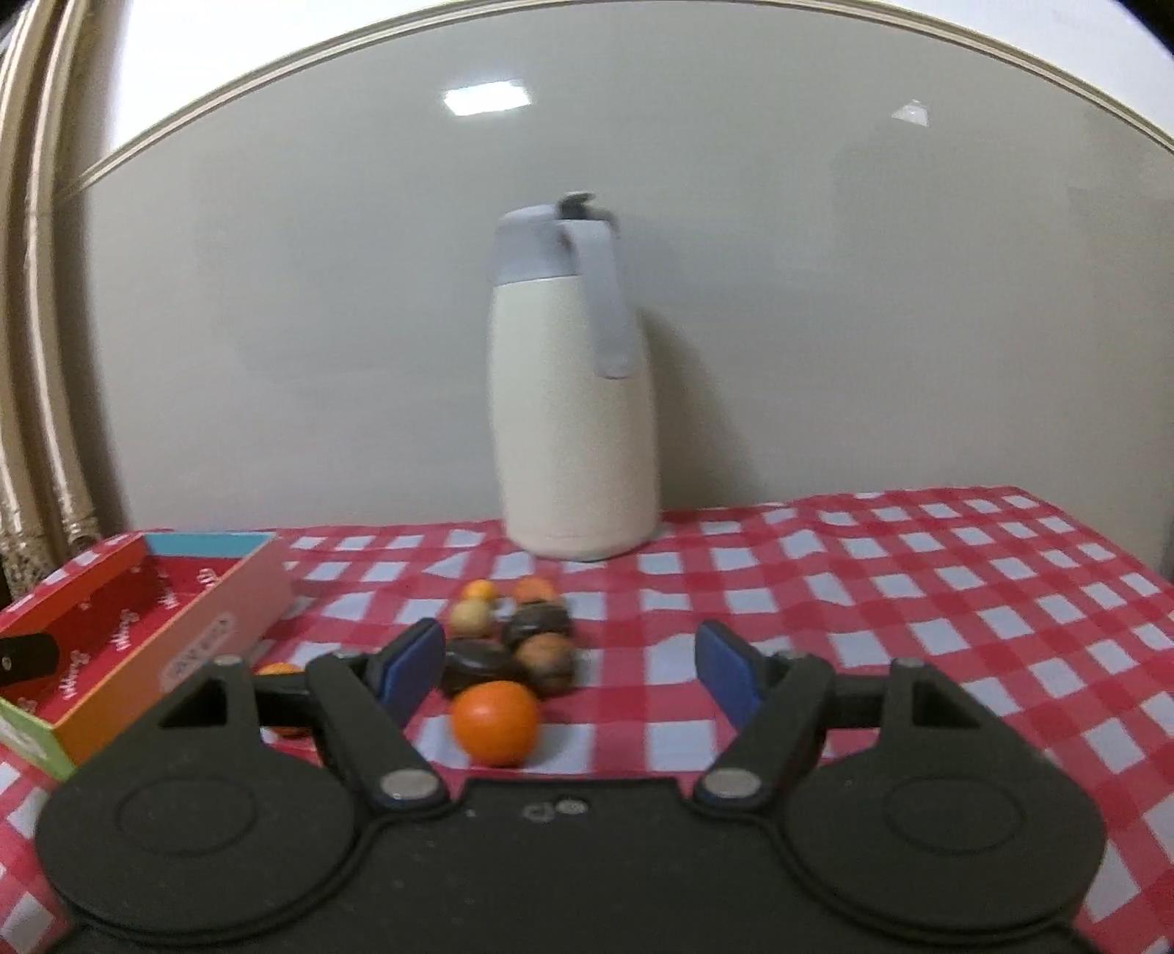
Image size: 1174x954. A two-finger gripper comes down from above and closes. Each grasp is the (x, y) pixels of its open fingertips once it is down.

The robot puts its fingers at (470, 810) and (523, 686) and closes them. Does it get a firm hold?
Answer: No

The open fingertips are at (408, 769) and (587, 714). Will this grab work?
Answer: Yes

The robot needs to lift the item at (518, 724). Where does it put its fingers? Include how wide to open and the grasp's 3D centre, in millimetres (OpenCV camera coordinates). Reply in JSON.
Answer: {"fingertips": [[436, 756], [565, 732]], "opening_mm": 60, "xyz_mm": [-32, 111, 226]}

